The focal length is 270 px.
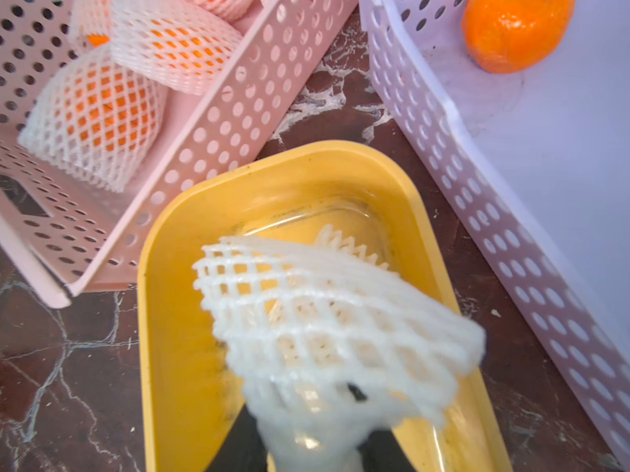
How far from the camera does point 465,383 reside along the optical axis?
4.59 inches

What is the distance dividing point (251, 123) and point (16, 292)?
0.291 metres

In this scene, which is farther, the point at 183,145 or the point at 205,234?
the point at 205,234

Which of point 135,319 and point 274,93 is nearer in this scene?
point 274,93

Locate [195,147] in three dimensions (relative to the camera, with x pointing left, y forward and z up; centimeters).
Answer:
(7.3, 15.9, 5.0)

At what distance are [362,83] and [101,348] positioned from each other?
12.13 inches

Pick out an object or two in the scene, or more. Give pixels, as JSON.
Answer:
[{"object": "empty foam net", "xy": [336, 324]}]

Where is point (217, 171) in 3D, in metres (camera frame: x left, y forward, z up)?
(0.071, 0.192, 0.044)

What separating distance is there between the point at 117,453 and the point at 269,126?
27.2cm

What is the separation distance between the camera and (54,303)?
5.61 inches

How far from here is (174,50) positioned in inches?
7.65

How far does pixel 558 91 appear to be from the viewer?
19.0 centimetres

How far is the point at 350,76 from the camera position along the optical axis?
0.225 meters

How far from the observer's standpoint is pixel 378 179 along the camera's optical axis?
150 millimetres

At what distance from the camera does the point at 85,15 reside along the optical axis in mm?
226

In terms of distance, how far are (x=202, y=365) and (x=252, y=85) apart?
0.180 metres

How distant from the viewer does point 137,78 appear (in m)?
0.219

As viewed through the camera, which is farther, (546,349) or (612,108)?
(612,108)
